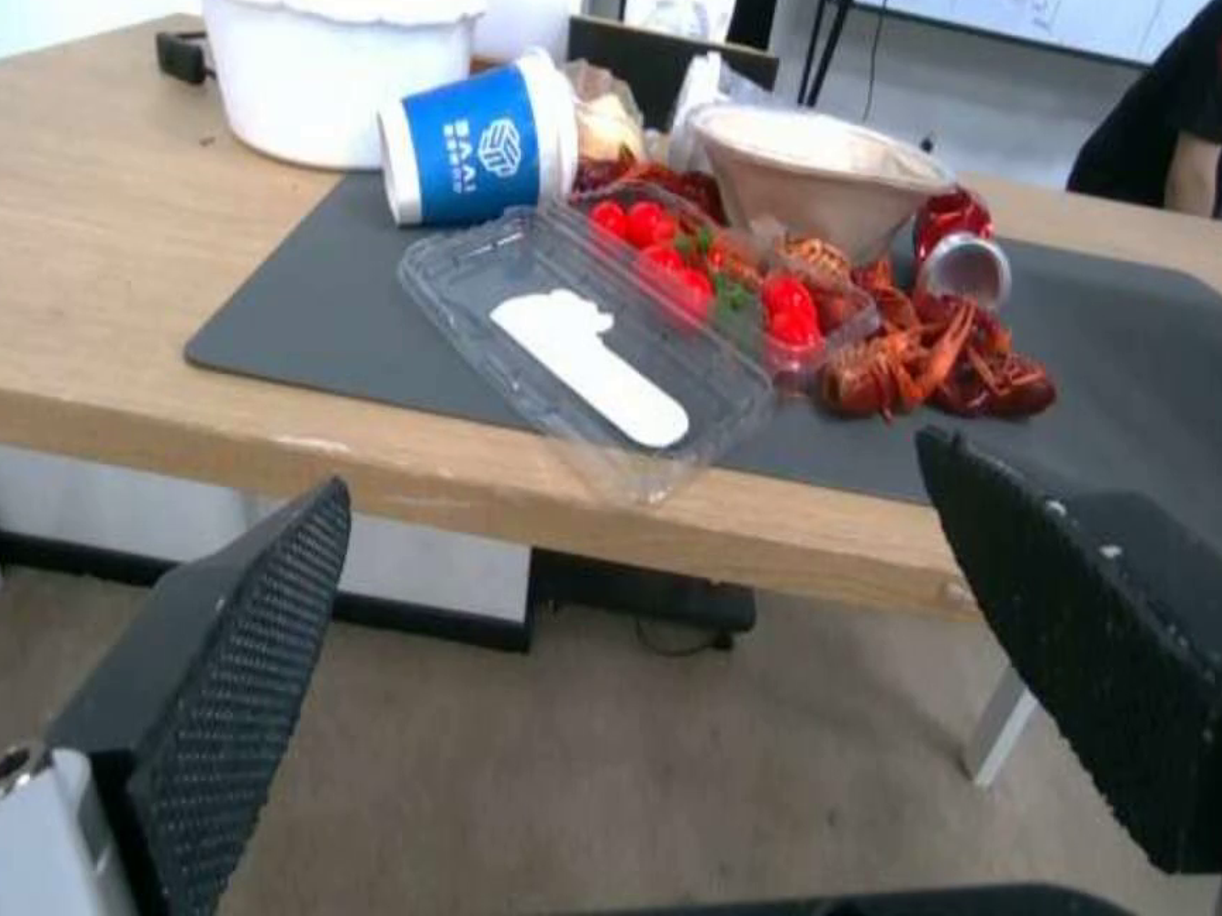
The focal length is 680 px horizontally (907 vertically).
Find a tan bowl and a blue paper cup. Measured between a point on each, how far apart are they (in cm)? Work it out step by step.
Tan bowl: pixel (817, 174), depth ≈ 43.3 cm
Blue paper cup: pixel (474, 141), depth ≈ 42.2 cm
Difference across the image ≈ 21.7 cm
Depth difference = 43.3 - 42.2 = 1.1 cm
Total distance = √(difference across the image² + depth difference²) = √(21.7² + 1.1²) = 21.7 cm
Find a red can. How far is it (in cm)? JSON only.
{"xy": [961, 251], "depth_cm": 42.4}
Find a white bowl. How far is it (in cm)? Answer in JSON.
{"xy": [330, 55], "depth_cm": 45.0}
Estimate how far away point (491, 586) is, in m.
1.139
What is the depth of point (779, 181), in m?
0.443
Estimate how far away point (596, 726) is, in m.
1.105
